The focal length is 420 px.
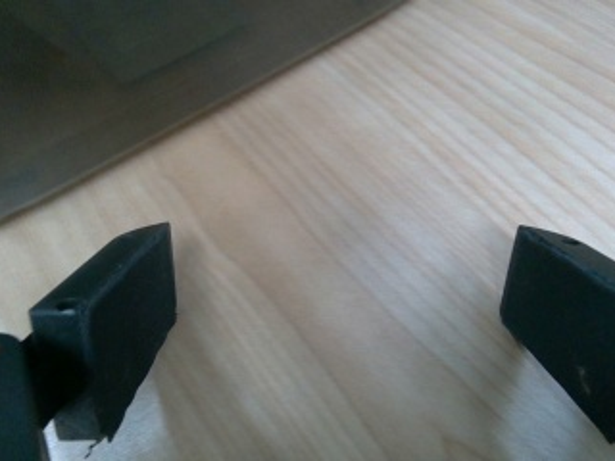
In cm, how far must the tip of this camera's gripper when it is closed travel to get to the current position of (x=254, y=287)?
2.3

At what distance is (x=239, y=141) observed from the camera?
12.5cm

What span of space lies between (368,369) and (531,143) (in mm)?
85

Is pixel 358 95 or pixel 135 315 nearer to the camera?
pixel 135 315

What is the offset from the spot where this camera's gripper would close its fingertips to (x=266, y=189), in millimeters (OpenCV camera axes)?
(-18, -18, 5)

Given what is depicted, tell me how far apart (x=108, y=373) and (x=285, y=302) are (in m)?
0.046

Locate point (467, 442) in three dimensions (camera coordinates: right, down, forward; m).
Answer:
(0.034, 0.045, 0.088)

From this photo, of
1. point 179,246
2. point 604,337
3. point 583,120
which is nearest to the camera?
point 604,337

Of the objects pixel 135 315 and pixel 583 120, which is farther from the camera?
pixel 583 120

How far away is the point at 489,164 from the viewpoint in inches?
4.82

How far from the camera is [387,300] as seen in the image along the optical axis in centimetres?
10.3

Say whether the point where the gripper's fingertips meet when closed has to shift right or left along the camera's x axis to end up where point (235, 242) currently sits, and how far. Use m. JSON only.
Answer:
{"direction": "left", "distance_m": 0.025}

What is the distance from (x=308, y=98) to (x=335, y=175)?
3.1cm

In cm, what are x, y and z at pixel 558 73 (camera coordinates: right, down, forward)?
(8.4, -5.2, 14.1)

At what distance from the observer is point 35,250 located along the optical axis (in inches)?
4.22

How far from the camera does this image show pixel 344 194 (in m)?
0.117

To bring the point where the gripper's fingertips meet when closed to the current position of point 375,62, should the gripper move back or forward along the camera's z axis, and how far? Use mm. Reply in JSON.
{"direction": "forward", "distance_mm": 29}

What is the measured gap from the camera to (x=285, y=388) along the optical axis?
92mm

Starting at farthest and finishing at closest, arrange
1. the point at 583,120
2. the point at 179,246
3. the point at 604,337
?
the point at 583,120 > the point at 179,246 > the point at 604,337

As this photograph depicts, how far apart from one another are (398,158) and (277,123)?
3.8 cm

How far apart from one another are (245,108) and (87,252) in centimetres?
6.3

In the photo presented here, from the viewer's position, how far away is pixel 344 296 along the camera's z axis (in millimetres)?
103

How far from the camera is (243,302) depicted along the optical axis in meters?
0.102

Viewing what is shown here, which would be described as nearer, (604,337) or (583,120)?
(604,337)

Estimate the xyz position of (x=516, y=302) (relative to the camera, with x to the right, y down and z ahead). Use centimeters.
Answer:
(4.3, 1.5, 8.7)

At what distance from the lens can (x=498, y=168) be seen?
122 millimetres

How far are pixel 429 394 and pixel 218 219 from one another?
67 millimetres
